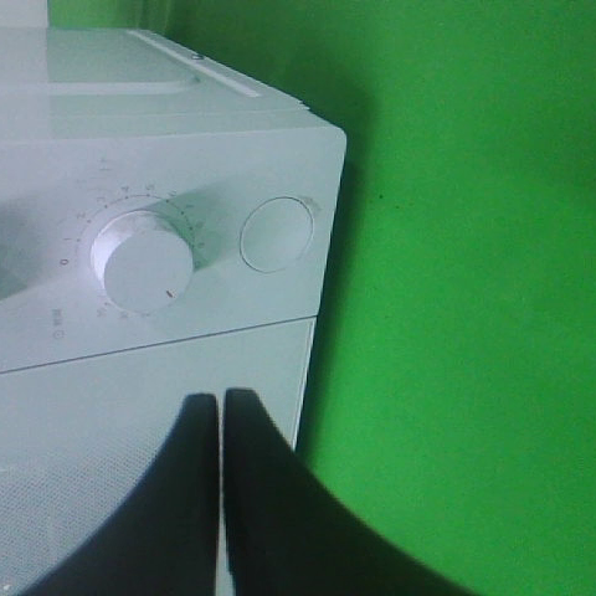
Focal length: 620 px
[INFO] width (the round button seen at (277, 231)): 1.3 inches
